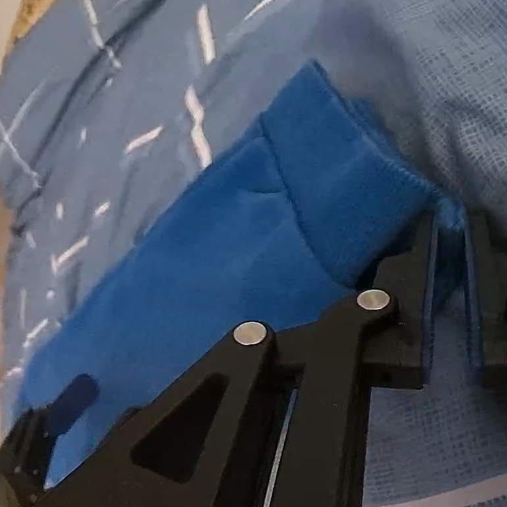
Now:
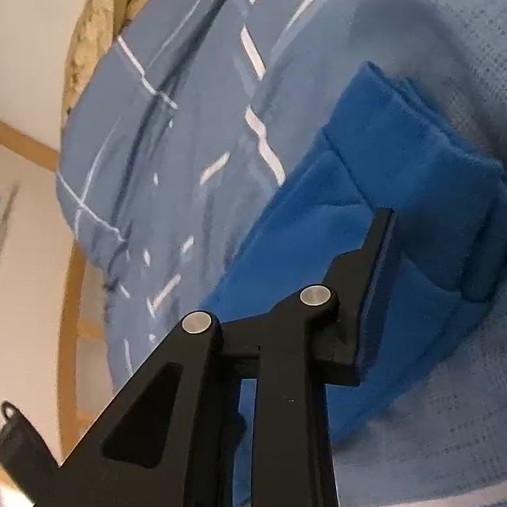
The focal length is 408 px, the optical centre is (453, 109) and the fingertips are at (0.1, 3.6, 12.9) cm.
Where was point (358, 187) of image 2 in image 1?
[283, 177]
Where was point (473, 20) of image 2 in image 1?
[433, 61]
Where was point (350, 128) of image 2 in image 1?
[286, 119]
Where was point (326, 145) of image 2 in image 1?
[259, 132]
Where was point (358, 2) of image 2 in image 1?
[323, 10]
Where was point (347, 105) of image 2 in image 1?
[287, 96]
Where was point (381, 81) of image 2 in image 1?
[322, 81]
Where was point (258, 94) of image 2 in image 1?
[203, 76]
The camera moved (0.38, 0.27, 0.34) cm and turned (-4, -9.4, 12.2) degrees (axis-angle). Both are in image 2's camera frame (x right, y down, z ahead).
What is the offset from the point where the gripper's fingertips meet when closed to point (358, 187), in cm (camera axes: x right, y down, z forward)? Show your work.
In image 1: (283, 177)
Lens distortion: too large to triangulate
Estimated depth ≈ 14.7 cm
Right of the camera = (x - centre x) × depth / focal length = (358 - 453) × 14.7 / 408 = -3.4 cm
Down from the camera = (y - centre y) × depth / focal length = (187 - 109) × 14.7 / 408 = 2.8 cm
Offset = (right, down, depth) - fingertips = (-3.4, 2.8, 14.7) - (0.1, 3.6, 12.9) = (-3.5, -0.8, 1.8) cm
If I closed now, would that point be between the fingertips? no
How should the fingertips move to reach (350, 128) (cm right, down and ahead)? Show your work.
In image 1: (286, 119)
Lens distortion: too large to triangulate
Estimated depth ≈ 15.6 cm
Right of the camera = (x - centre x) × depth / focal length = (350 - 453) × 15.6 / 408 = -3.9 cm
Down from the camera = (y - centre y) × depth / focal length = (128 - 109) × 15.6 / 408 = 0.7 cm
Offset = (right, down, depth) - fingertips = (-3.9, 0.7, 15.6) - (0.1, 3.6, 12.9) = (-4.0, -2.9, 2.7) cm
If I closed now, would that point be between the fingertips? no
